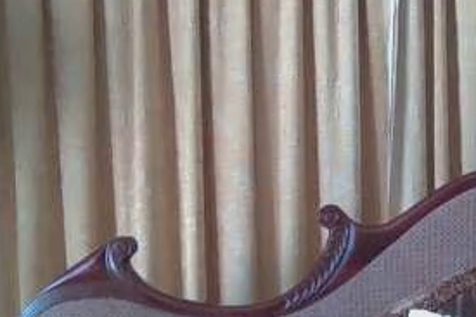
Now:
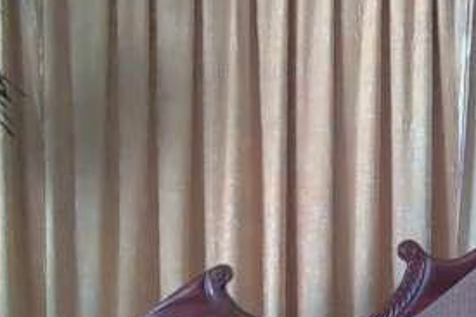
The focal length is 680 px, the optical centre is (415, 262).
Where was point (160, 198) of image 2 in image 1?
[61, 165]
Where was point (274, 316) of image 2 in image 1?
[193, 292]
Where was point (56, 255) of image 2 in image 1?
out of view
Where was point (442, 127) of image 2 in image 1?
[370, 83]
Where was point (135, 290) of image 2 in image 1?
[38, 267]
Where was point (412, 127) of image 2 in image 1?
[338, 84]
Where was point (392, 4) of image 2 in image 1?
out of view
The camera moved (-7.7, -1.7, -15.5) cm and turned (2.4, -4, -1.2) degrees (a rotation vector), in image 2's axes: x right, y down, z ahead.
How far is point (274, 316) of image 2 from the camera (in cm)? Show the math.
Match in image 1: (193, 292)
Lens distortion: small
Without the rotation = (193, 292) rotated by (-2.4, 4, 1.2) degrees = (243, 316)
Parallax in x = 243 - 274 = -31 px
Pixels from centre = 243 - 415 = -172 px
Depth = (focal length * move right - pixels from centre * move ahead) / parallax = (680 * (-7.7) - (-172) * (-15.5)) / (-31) = (-5236 - 2666) / (-31) = -7902 / (-31) = 254.9 cm
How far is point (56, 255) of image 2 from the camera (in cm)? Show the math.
Match in image 1: out of view, so can't triangulate
Depth: about 255.9 cm
